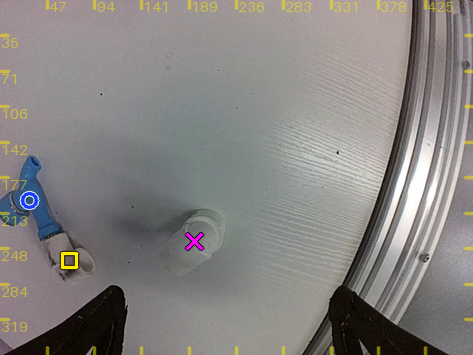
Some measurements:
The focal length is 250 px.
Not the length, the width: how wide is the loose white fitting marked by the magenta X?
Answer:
Approximately 3.3 centimetres
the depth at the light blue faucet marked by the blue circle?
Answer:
Approximately 22.2 centimetres
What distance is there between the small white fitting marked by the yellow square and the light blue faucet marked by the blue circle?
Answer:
Approximately 8.5 centimetres
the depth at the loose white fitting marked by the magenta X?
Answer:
Approximately 18.4 centimetres
